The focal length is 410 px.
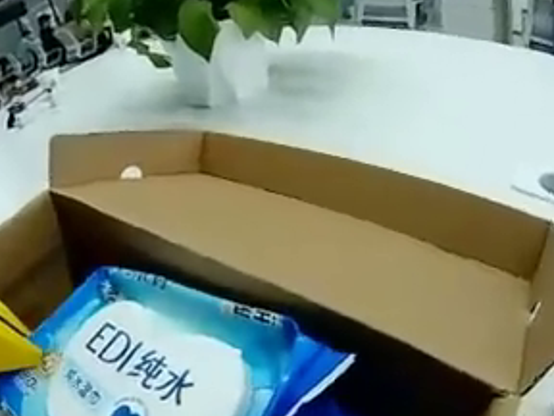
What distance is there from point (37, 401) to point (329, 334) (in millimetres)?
141

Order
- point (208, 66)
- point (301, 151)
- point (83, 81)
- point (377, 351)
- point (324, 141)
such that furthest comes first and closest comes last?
point (83, 81)
point (208, 66)
point (324, 141)
point (301, 151)
point (377, 351)

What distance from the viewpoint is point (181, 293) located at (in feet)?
0.567

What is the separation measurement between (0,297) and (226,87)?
42.7 centimetres

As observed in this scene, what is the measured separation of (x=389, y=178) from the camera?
270 millimetres

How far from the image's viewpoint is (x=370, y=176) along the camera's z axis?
0.278 metres

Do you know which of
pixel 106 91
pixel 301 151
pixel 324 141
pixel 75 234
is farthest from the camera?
pixel 106 91

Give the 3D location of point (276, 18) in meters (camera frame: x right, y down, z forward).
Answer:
(0.003, -0.253, 0.498)

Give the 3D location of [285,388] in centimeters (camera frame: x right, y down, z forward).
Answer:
(0.3, 5.7, 12.0)

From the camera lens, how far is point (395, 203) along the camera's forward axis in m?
0.269

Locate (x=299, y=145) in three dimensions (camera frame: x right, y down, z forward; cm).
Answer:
(2.4, -6.8, 43.5)

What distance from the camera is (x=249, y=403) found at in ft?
0.425

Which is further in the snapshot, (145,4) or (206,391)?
(145,4)

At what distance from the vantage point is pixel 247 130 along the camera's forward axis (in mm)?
493

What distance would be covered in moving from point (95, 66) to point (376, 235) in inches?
54.97

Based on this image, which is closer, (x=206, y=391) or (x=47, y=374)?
(x=206, y=391)

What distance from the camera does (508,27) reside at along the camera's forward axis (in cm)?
250.8

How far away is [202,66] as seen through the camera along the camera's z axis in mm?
543

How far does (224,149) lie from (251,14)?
0.212 metres

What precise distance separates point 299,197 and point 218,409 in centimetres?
20.7

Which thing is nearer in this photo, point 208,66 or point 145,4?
point 145,4

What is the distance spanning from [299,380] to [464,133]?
379mm

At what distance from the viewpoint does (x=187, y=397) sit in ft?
0.439
